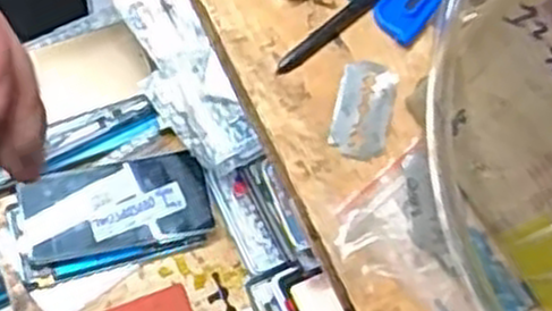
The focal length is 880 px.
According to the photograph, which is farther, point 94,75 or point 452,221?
point 94,75

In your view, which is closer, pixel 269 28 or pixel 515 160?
pixel 515 160

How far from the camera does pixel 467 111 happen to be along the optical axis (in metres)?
0.324

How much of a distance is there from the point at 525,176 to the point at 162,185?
453mm

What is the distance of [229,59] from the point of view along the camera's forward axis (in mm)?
368

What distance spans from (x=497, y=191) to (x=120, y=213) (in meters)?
0.432

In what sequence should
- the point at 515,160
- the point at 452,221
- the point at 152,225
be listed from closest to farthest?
the point at 515,160 → the point at 452,221 → the point at 152,225

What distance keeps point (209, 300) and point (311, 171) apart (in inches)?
15.45

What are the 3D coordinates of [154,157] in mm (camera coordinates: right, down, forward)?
(-103, 1, 741)

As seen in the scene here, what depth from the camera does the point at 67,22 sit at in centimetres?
75.2

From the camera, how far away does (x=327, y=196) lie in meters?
0.353

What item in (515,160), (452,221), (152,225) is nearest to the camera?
(515,160)

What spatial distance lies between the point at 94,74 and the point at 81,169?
83mm

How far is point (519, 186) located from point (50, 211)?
0.478 metres

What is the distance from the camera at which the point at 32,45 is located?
0.738m

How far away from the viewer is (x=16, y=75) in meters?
0.259

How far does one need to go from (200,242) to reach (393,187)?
39.1cm

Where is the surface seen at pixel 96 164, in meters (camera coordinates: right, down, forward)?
(-0.152, 0.007, 0.733)

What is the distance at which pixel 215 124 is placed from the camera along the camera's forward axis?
0.636 m

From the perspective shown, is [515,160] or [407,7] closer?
[515,160]

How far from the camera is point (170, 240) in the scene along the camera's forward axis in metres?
0.715

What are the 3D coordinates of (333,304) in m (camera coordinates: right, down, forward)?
(0.043, 0.114, 0.689)

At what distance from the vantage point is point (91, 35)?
0.750 meters
